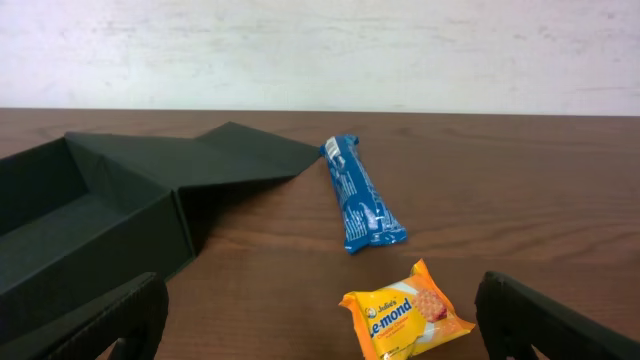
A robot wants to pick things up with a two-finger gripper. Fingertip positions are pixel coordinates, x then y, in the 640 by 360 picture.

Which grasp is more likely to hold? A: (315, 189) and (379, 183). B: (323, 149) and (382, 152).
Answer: A

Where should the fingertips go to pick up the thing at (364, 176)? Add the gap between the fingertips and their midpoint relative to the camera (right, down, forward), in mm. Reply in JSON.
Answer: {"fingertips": [[317, 194], [382, 190]], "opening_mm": 74, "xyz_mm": [38, 16, 369]}

